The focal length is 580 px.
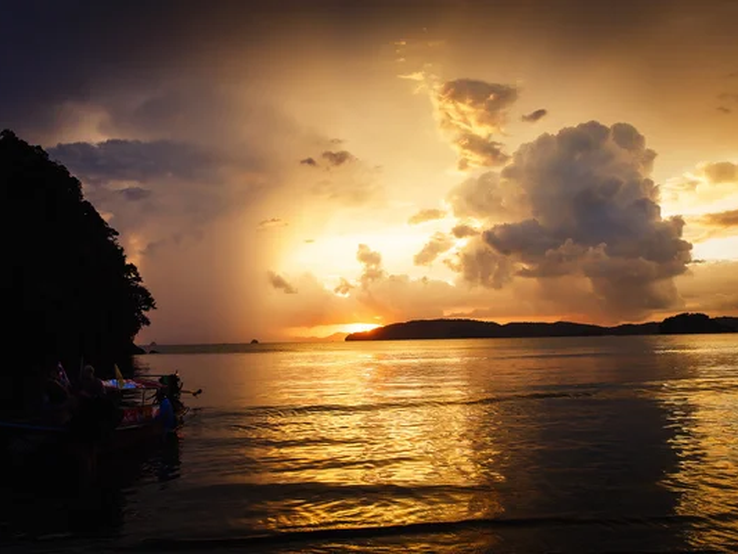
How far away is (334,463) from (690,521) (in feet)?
39.6

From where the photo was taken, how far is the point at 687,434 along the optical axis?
27587 mm

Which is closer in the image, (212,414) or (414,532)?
(414,532)

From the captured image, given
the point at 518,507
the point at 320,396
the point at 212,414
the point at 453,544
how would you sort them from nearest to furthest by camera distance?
1. the point at 453,544
2. the point at 518,507
3. the point at 212,414
4. the point at 320,396

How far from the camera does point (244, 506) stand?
16.5 m

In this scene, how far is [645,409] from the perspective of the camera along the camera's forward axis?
36948mm

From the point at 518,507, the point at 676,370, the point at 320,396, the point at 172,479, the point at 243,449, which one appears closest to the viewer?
the point at 518,507

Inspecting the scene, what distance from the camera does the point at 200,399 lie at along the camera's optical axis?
157 ft

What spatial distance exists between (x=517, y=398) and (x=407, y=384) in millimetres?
18940

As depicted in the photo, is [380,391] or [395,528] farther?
[380,391]

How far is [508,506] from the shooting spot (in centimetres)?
1620

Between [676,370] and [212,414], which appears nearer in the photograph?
[212,414]

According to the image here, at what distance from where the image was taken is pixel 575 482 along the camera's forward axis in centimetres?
1879

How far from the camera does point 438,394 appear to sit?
50.4m

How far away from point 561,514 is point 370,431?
15.8 meters

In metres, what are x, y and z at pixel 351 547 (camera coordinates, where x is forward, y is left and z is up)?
(12.94, 0.40, -6.04)

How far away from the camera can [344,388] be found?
59.5 m

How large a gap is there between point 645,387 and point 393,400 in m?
23.5

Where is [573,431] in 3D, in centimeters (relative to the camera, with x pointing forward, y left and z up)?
(2924, -1026, -776)

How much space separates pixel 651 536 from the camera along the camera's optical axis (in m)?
13.6

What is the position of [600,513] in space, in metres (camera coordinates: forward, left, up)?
(15.45, -6.12, -6.26)

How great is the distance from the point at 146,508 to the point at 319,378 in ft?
201

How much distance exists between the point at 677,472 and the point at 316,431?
56.2 feet
